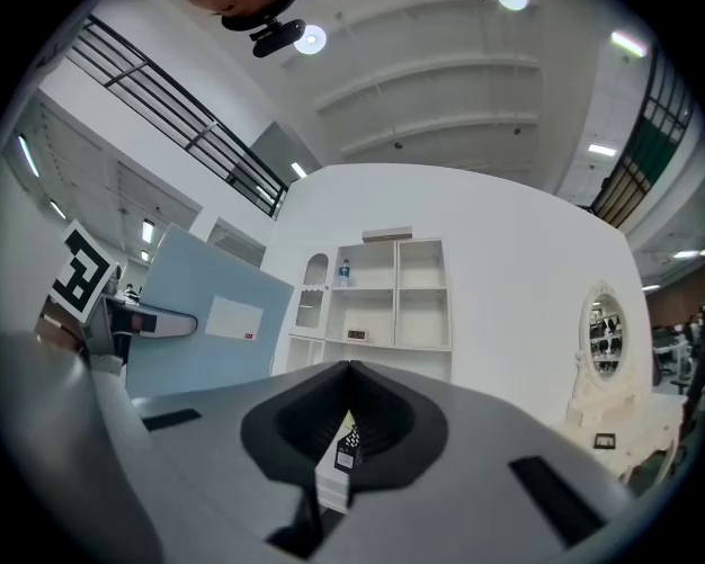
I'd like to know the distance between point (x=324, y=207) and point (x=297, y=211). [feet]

1.7 feet.

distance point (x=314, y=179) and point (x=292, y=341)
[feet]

7.7 feet.

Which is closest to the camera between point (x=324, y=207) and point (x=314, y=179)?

Point (x=324, y=207).

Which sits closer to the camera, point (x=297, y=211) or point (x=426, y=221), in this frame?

Point (x=426, y=221).

